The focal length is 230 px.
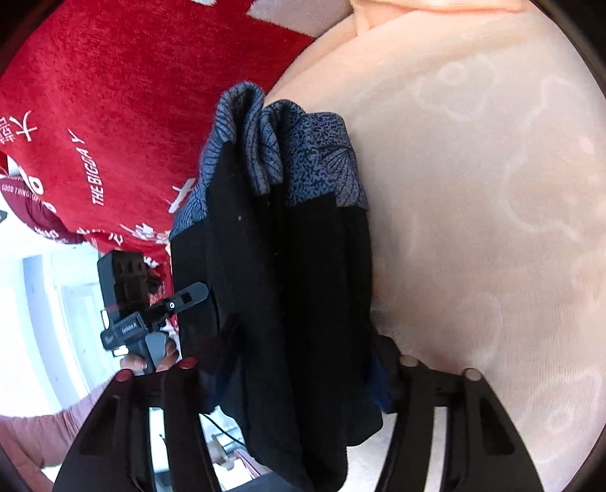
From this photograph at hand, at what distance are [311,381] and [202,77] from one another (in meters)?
0.225

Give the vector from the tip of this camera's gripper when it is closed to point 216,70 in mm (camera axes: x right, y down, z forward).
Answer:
(-66, -186, 4)

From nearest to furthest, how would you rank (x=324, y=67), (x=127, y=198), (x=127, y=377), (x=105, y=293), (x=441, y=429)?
(x=127, y=377) → (x=441, y=429) → (x=324, y=67) → (x=105, y=293) → (x=127, y=198)

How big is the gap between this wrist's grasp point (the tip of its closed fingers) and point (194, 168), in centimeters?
26.7

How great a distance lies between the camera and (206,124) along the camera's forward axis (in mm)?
201

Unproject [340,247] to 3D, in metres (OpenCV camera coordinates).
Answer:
(0.017, -0.005, 0.099)

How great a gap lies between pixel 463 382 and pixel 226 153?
0.445ft

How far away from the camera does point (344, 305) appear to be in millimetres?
98

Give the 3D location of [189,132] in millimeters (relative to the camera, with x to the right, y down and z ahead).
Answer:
(-119, -138, 209)

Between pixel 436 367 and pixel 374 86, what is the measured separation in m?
0.158

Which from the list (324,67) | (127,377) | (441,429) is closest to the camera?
(127,377)

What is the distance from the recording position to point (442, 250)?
0.298ft

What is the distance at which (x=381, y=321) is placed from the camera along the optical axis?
120mm

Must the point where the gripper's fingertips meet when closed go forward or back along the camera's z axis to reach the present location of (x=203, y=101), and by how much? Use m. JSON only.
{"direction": "forward", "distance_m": 0.038}

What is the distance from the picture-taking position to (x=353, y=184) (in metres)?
0.114

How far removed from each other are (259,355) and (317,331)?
0.030 metres

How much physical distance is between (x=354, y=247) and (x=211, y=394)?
0.290 feet

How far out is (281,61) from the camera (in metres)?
0.134

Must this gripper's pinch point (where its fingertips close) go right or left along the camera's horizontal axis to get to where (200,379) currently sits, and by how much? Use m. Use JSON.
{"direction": "left", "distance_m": 0.036}

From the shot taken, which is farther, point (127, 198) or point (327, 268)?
point (127, 198)

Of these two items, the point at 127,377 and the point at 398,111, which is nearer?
the point at 127,377

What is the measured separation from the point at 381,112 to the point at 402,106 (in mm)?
14

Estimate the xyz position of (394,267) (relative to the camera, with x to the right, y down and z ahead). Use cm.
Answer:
(4.8, 0.4, 11.3)

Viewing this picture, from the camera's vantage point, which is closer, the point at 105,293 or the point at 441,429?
the point at 441,429

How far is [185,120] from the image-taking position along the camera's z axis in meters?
0.189

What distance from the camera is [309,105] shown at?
151mm

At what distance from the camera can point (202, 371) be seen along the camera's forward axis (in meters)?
0.072
